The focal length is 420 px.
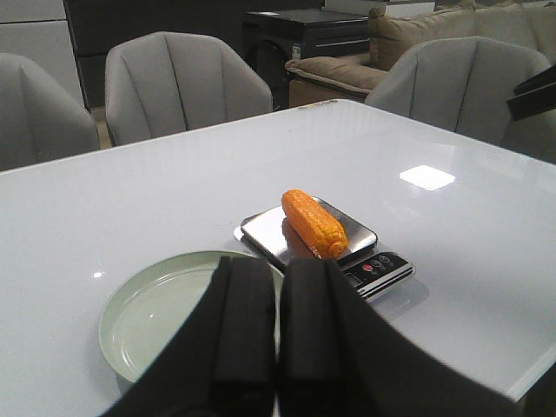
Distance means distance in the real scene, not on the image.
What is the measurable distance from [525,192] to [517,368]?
398 millimetres

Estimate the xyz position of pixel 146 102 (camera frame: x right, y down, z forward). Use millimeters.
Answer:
(-364, -240, 1176)

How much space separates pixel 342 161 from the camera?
83.2 centimetres

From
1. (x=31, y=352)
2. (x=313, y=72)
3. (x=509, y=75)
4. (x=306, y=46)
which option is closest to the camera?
(x=31, y=352)

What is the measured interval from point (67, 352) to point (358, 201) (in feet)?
1.489

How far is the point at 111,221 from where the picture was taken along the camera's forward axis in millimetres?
638

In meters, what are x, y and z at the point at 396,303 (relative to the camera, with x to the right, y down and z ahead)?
(0.134, 0.130, 0.486)

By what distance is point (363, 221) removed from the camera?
63.6 cm

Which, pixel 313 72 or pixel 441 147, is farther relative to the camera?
pixel 313 72

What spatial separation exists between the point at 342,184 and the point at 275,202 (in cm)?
13.3

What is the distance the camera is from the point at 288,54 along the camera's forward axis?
2.139 meters

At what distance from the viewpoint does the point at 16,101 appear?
99.1 cm

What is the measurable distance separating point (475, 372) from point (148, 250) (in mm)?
408

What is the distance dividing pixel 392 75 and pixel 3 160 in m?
1.006

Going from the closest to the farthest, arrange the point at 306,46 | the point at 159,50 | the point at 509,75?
the point at 509,75, the point at 159,50, the point at 306,46

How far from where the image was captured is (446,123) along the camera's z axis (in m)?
1.218

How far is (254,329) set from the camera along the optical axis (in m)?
0.084

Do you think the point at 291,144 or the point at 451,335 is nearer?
the point at 451,335

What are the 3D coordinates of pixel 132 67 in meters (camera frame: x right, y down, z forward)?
(-0.393, -0.328, 1.152)

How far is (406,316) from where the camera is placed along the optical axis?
469 millimetres

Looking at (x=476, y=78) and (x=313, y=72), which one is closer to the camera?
(x=476, y=78)

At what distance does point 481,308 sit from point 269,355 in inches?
18.65

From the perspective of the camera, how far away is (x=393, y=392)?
0.064 meters
